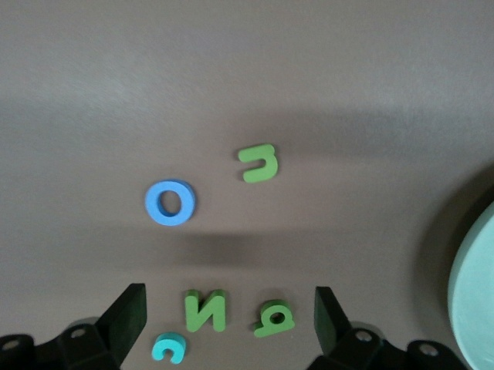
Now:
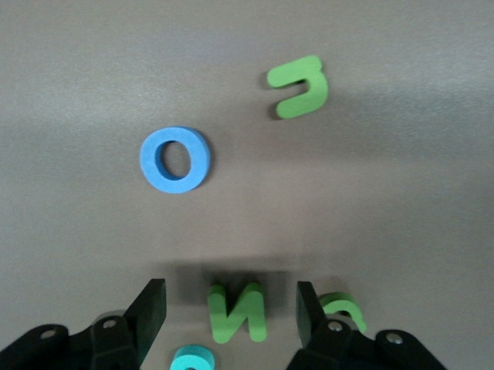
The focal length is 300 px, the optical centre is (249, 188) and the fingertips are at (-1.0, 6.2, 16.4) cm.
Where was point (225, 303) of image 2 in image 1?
[197, 303]
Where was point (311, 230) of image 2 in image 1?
[262, 256]
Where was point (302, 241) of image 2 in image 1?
[255, 263]
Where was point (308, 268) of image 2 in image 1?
[258, 282]
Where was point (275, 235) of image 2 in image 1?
[236, 258]
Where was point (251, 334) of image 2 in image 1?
[214, 326]
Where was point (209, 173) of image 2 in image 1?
[193, 213]
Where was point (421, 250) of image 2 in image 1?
[336, 274]
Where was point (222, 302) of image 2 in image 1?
[195, 302]
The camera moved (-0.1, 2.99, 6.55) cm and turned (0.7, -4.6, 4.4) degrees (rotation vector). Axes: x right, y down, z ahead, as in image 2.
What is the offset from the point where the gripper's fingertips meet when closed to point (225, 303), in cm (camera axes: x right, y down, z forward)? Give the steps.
Match in image 1: (197, 303)
Lens distortion: small
With the camera's turn undone = (197, 303) rotated by (-0.7, 4.6, -4.4) degrees = (230, 309)
Disparity in y = 309 - 303 = 6 px, too small to triangulate
Estimated depth ≈ 15.5 cm
Right of the camera = (x - centre x) × depth / focal length = (225 - 249) × 15.5 / 300 = -1.2 cm
Down from the camera = (y - centre y) × depth / focal length = (303 - 188) × 15.5 / 300 = 5.9 cm
Offset = (right, down, depth) - fingertips = (-1.2, 5.9, 15.5) - (-1.0, 6.2, 16.4) = (-0.2, -0.3, -0.9) cm
Between the fingers? yes
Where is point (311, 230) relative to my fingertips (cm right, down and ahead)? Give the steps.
Match in image 1: (262, 256)
Lens distortion: small
With the camera's turn undone = (262, 256) rotated by (-0.7, 4.6, -4.4) degrees = (292, 258)
Disparity in y = 258 - 230 = 28 px
Pixels from centre = 258 - 188 = 70 px
Depth = (focal length × move down - pixels from centre × move ahead) / disparity = (300 × 2.99 - 70 × 6.55) / 28 = (897 - 458.5) / 28 = 438.5 / 28 = 15.7 cm
Right of the camera = (x - centre x) × depth / focal length = (311 - 249) × 15.7 / 300 = 3.2 cm
Down from the camera = (y - centre y) × depth / focal length = (230 - 188) × 15.7 / 300 = 2.2 cm
Offset = (right, down, depth) - fingertips = (3.2, 2.2, 15.7) - (-1.0, 6.2, 16.4) = (4.2, -4.0, -0.7) cm
Between the fingers? no
